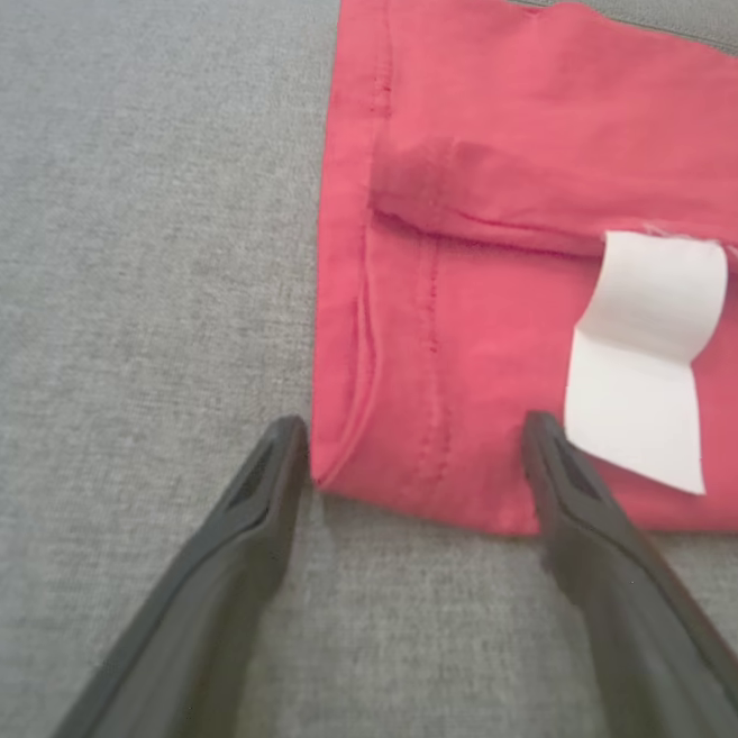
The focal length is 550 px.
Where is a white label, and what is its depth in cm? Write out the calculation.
Position in the image: (648, 361)
Endpoints: (572, 353), (691, 366)
Apparent span = sqrt((691 - 572)^2 + (366 - 353)^2) = 120 px
Physical span: about 2.6 cm
Distance = focal length * physical span / apparent span = 550 * 2.6 / 120 = 11.9 cm
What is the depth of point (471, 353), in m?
0.11
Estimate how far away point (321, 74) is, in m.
0.18
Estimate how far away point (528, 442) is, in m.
0.10
